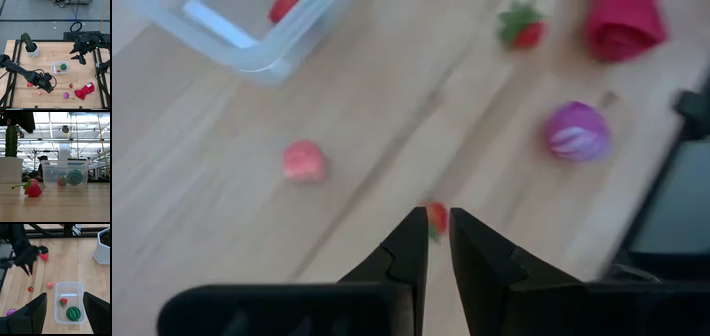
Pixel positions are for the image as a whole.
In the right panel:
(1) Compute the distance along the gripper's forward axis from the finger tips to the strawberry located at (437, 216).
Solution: 109 millimetres
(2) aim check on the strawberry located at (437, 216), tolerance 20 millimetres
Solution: no
